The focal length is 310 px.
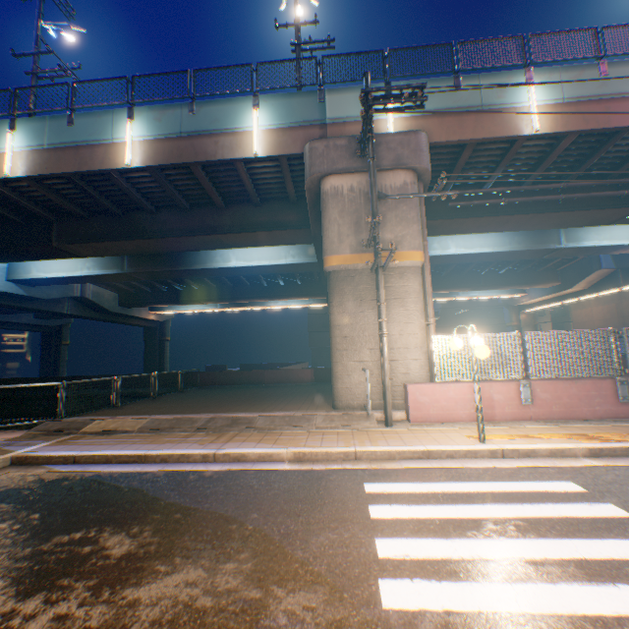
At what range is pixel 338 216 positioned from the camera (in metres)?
10.5

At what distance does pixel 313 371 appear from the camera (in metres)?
19.1

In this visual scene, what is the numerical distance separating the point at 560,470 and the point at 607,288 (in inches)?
1159

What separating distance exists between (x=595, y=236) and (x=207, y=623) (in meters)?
25.5

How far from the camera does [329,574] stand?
3000mm

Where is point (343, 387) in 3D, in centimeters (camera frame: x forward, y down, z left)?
(985, 229, -91)

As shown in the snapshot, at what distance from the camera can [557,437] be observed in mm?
6473

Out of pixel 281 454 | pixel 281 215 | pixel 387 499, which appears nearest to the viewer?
pixel 387 499

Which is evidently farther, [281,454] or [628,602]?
[281,454]

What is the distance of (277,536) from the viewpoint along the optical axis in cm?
367

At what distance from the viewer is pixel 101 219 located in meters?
15.8

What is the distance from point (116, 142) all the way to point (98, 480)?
12470 mm

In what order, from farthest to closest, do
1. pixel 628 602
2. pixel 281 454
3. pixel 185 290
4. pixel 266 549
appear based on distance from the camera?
pixel 185 290, pixel 281 454, pixel 266 549, pixel 628 602

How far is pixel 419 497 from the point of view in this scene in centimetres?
451

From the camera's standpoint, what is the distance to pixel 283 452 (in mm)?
6254

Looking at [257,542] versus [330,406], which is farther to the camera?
[330,406]

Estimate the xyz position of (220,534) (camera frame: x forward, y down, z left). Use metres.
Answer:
(3.76, 2.62, 1.12)

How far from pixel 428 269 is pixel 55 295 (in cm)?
2898

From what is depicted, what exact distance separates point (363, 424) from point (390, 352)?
8.78 ft

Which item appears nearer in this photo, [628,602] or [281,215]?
[628,602]

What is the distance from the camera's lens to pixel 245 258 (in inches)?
814

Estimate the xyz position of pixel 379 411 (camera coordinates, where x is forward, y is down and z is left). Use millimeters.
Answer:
(8844, 2722, -1838)

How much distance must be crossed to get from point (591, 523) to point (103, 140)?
17.2m
